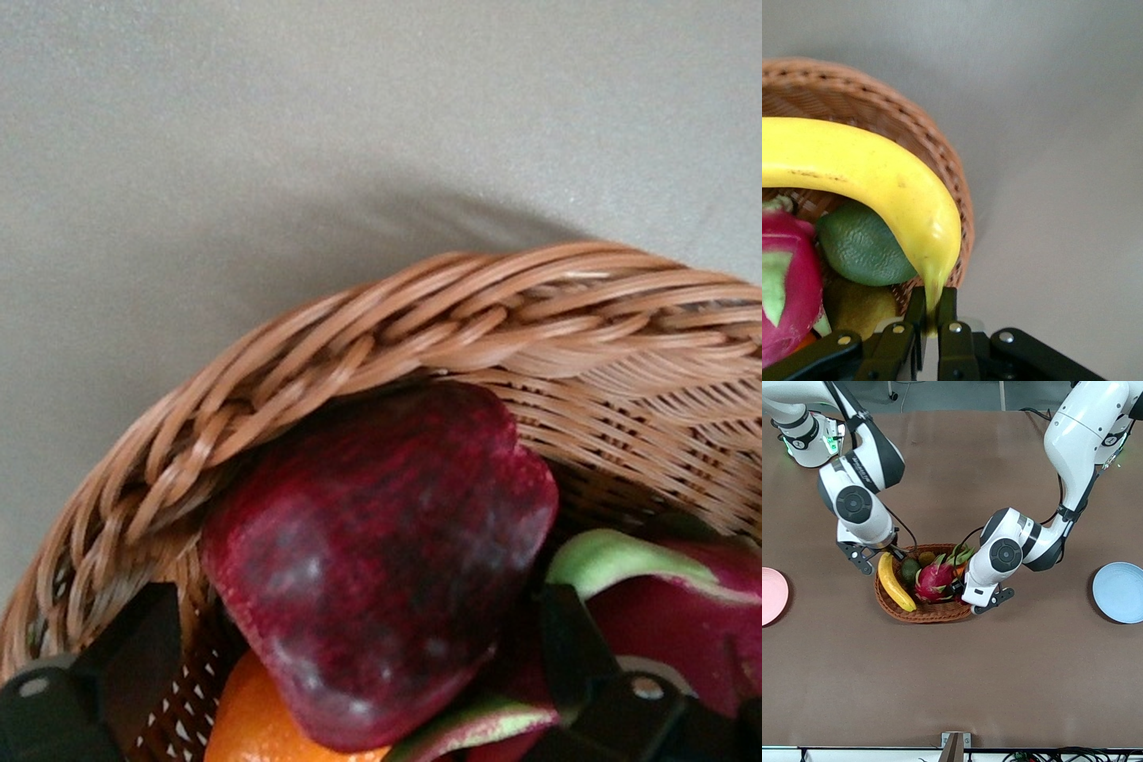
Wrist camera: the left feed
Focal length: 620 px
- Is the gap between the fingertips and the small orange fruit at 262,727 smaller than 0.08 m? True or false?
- true
